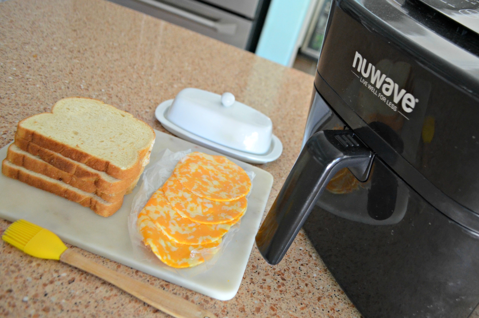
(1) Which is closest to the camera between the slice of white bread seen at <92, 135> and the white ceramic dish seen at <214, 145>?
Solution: slice of white bread
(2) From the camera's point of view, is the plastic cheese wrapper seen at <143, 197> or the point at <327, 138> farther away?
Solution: plastic cheese wrapper seen at <143, 197>
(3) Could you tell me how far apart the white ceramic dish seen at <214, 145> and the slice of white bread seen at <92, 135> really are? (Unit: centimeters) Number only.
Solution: 14.0
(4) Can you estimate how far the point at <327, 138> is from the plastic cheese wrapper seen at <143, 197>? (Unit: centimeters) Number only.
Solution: 18.7
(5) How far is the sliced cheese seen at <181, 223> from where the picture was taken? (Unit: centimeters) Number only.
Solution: 47.6
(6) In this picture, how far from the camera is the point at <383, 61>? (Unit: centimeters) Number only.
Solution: 38.2
